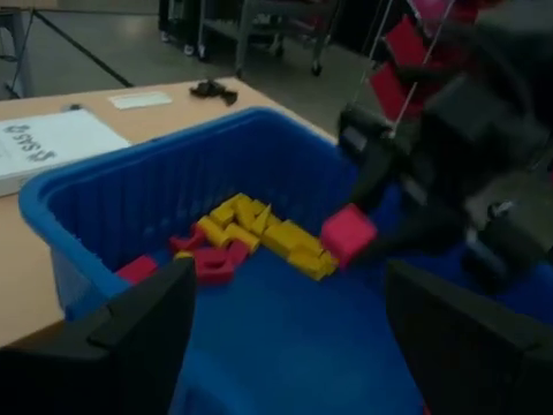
<question>Is the separation between the point at (381, 308) and the camera under 0.3 meters? Return a boolean.</question>
<answer>false</answer>
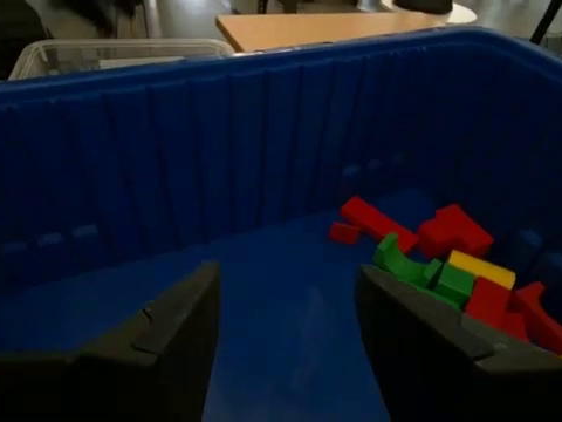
<question>Is the separation between the point at (230, 97) and the camera under 0.57 meters? Return a boolean.</question>
<answer>true</answer>
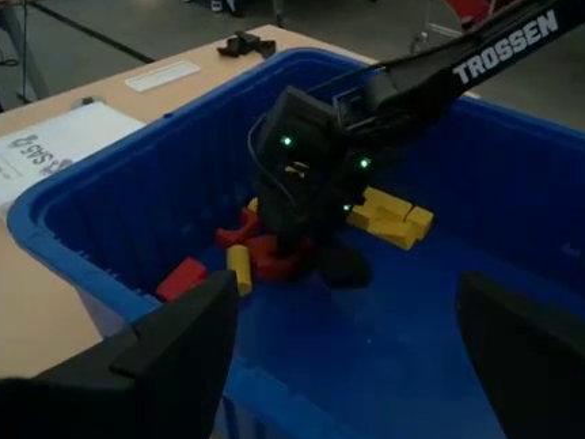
<question>Is the separation between the point at (530, 355) and the camera under 0.16 meters? Return a boolean.</question>
<answer>true</answer>
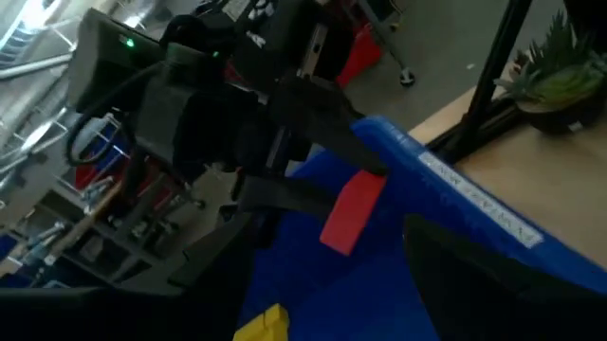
<question>Is the separation between the point at (320, 250) and the camera under 0.8 meters? Return a boolean.</question>
<answer>true</answer>
